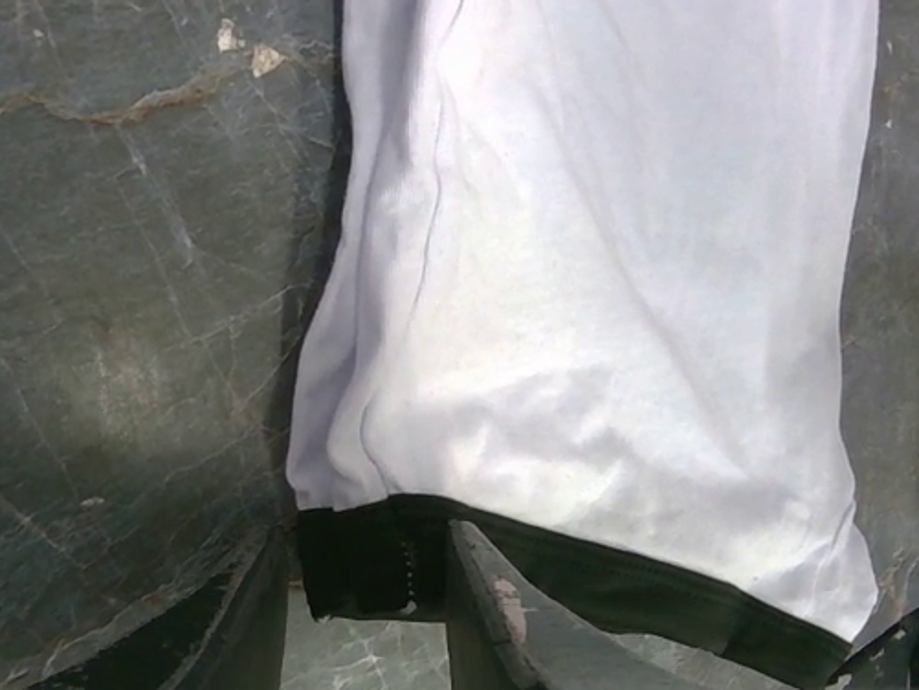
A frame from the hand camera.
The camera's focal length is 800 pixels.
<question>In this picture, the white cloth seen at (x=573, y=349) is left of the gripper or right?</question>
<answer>right</answer>
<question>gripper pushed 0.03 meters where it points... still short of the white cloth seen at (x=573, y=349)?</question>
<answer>yes</answer>
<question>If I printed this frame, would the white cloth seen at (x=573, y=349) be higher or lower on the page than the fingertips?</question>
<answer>higher</answer>
